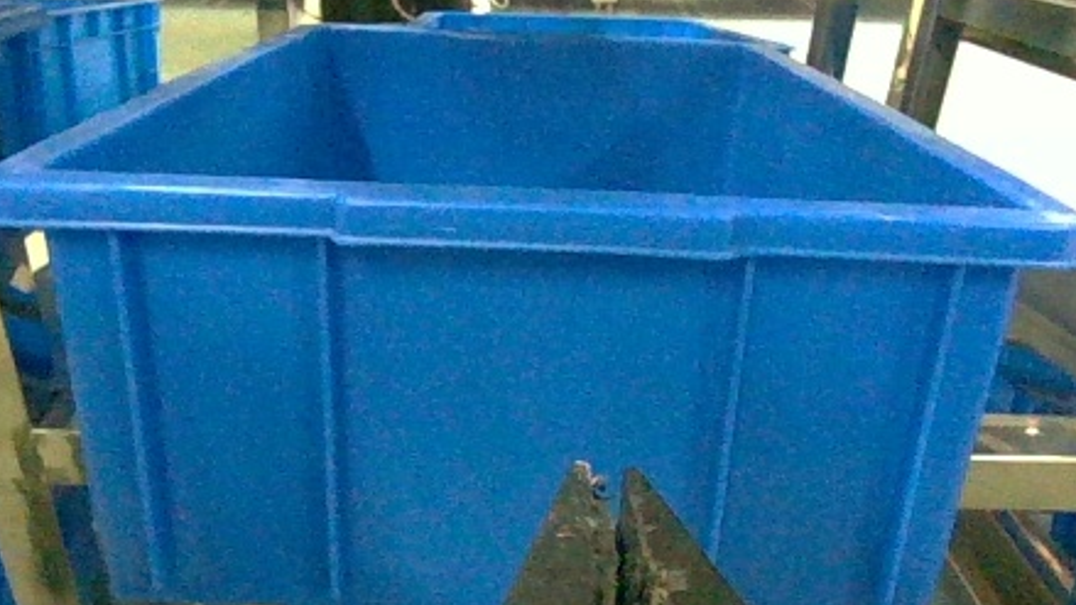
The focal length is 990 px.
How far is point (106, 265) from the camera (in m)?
0.31
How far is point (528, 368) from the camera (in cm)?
32.1
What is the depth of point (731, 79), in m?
0.75
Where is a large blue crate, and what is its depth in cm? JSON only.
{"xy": [381, 268], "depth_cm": 30.8}
